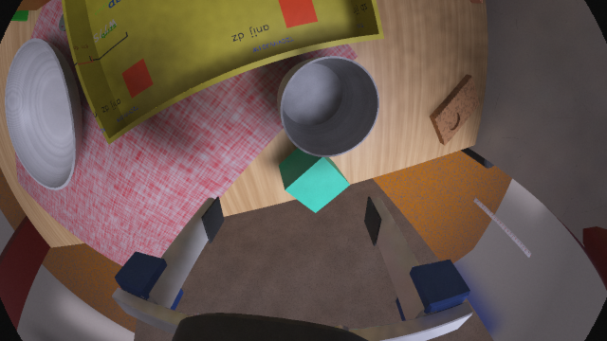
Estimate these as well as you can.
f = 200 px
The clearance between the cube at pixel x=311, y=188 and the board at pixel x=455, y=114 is 0.129 metres.
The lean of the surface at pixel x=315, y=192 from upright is 90°.
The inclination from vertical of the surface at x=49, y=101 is 90°.
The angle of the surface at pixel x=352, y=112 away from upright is 7°.
